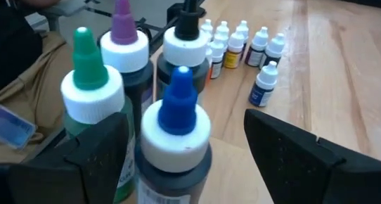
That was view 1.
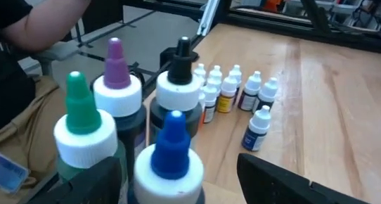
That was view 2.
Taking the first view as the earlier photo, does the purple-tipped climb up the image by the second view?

no

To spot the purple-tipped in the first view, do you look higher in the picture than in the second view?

yes

